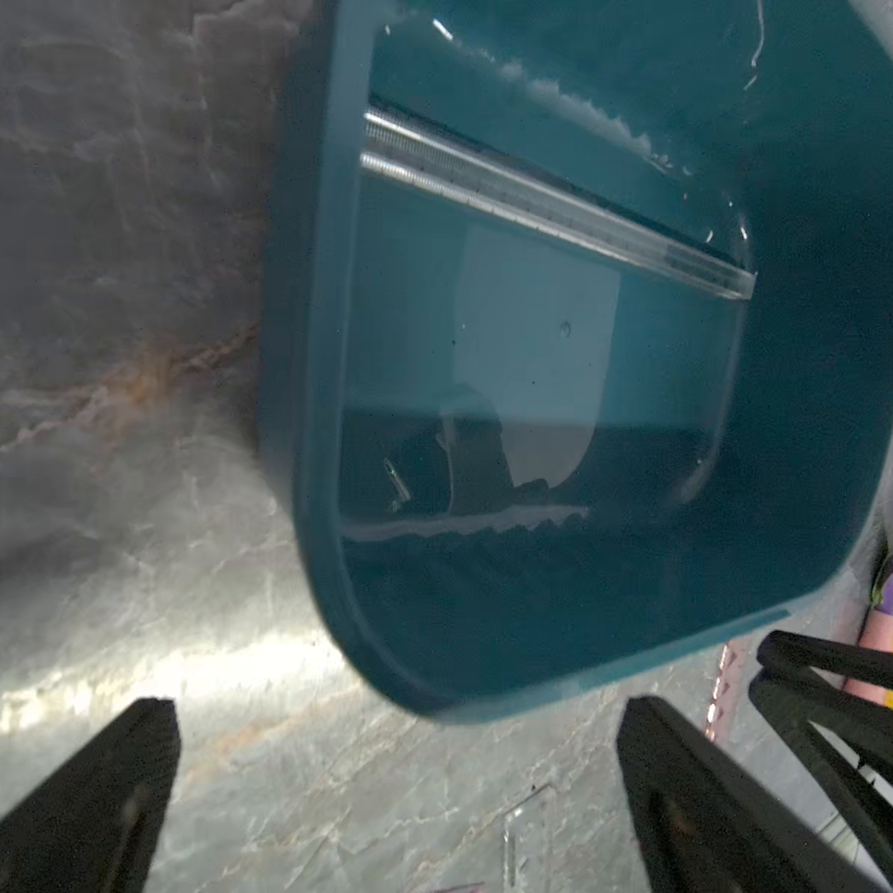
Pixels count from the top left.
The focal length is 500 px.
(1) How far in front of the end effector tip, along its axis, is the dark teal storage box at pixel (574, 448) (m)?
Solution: 0.110 metres.
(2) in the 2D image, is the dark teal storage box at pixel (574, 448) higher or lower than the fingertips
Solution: Higher.
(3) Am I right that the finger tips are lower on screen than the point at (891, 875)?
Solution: No.
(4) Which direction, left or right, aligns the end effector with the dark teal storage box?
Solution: Right.
